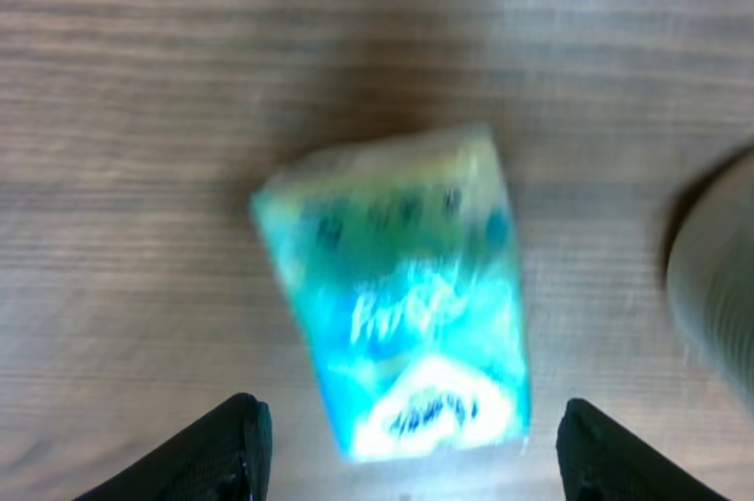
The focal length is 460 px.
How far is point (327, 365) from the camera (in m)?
0.104
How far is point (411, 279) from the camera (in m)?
0.094
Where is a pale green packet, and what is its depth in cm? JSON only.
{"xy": [384, 218], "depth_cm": 9.0}
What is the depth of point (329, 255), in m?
0.093
